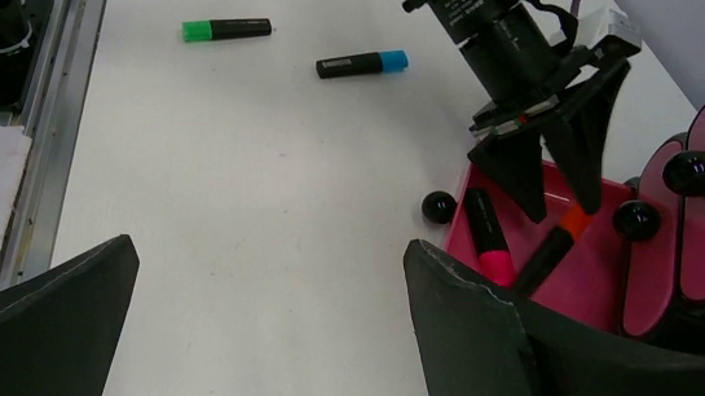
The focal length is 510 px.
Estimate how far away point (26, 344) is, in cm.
8.9
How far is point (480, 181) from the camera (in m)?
0.493
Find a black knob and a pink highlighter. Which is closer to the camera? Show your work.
Black knob: pixel (683, 175), depth ≈ 32.5 cm
Pink highlighter: pixel (485, 229), depth ≈ 44.3 cm
Depths: 32.5 < 44.3
Closer: black knob
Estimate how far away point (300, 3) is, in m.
0.657
